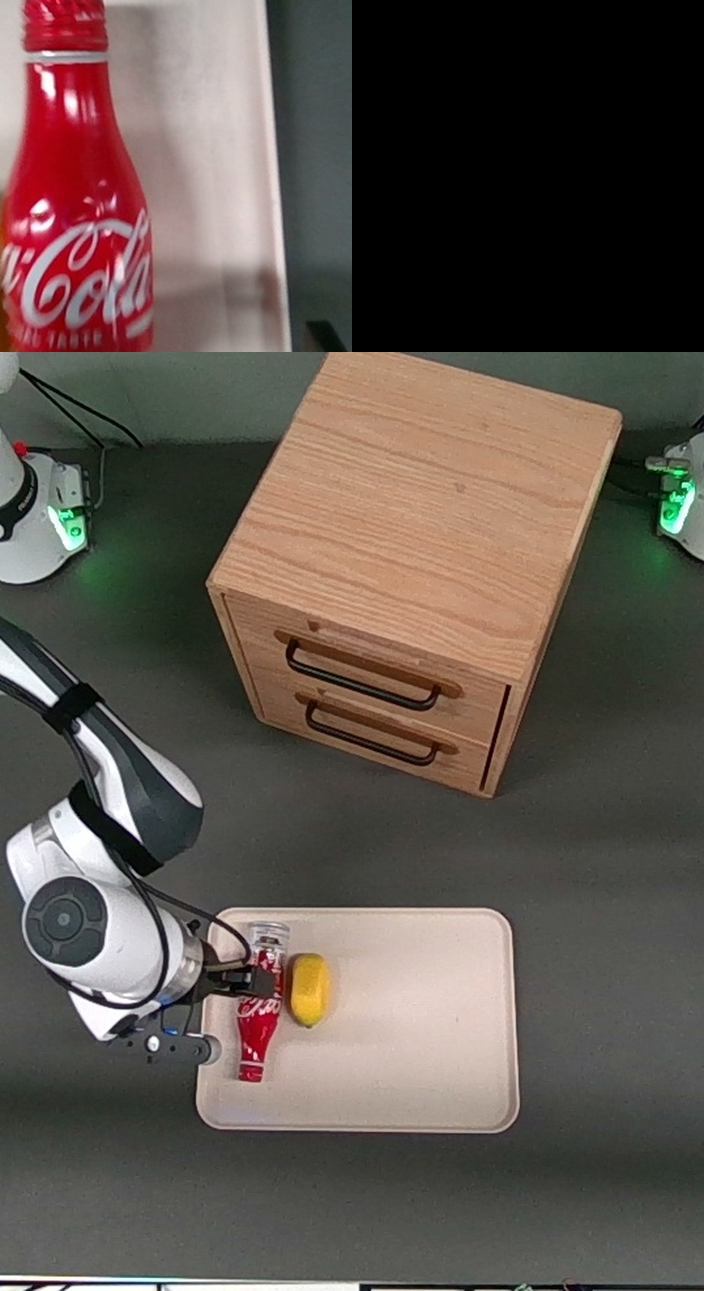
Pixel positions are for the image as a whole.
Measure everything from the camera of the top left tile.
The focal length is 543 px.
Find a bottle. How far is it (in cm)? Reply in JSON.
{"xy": [75, 230], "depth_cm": 16.4}
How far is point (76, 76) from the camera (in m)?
0.171
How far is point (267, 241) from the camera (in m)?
0.215
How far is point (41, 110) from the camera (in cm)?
17.2
